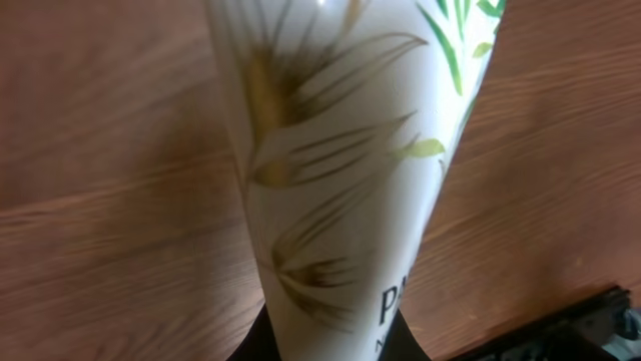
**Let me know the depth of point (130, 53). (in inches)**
11.8 in

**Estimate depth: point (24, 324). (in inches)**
12.6 in

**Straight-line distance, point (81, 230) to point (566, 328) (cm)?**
64.0 cm

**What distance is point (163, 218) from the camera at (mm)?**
334 mm

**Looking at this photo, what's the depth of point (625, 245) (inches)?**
19.9 in

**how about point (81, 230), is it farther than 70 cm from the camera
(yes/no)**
no

